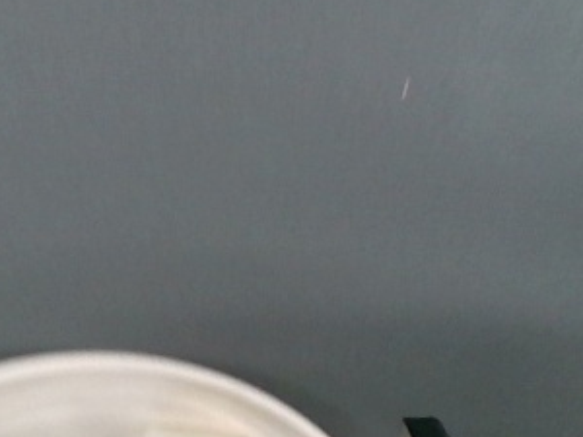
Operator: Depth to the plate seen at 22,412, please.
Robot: 219 mm.
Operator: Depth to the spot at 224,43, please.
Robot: 223 mm.
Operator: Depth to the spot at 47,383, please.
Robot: 218 mm.
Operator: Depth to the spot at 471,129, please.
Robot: 242 mm.
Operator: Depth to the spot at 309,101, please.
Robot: 231 mm.
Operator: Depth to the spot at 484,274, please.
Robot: 251 mm.
